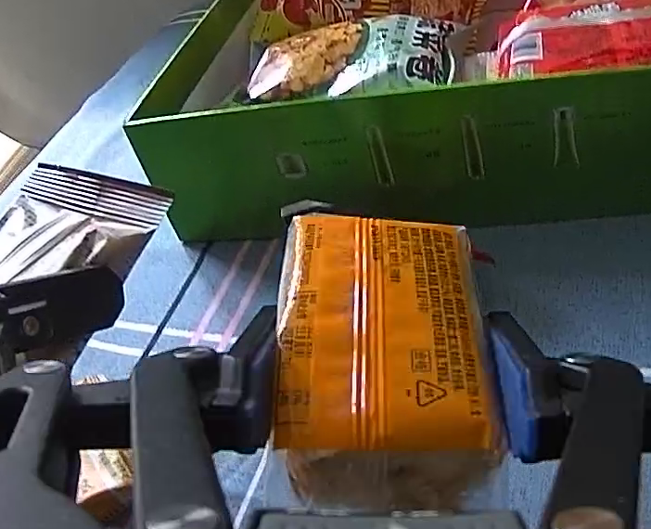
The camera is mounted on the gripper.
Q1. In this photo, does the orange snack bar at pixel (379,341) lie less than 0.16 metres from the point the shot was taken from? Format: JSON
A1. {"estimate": true}

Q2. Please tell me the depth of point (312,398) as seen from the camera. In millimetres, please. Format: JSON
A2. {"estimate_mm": 116}

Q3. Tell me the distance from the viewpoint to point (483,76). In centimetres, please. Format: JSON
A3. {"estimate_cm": 30.9}

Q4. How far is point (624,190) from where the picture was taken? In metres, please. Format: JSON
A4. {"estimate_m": 0.252}

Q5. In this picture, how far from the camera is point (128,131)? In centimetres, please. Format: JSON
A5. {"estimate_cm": 28.3}

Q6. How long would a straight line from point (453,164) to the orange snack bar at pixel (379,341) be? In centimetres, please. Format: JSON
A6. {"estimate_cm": 15.2}

